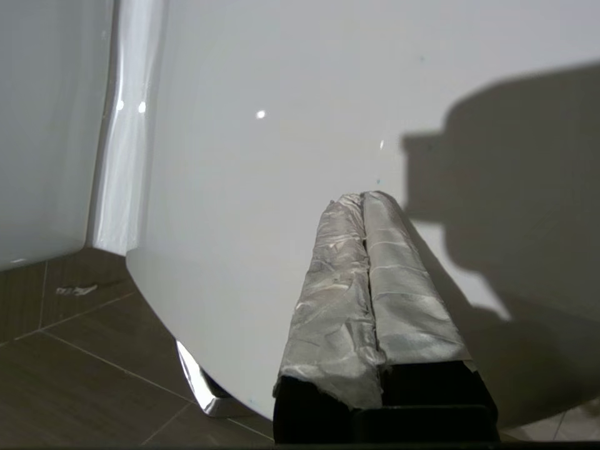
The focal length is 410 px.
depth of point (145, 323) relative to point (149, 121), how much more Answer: The gap is 48.0 centimeters.
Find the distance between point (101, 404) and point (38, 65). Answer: ~50.3 centimeters
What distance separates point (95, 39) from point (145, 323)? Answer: Somewhere around 63.5 centimeters.
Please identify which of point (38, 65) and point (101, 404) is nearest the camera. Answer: Point (38, 65), by the look of it.
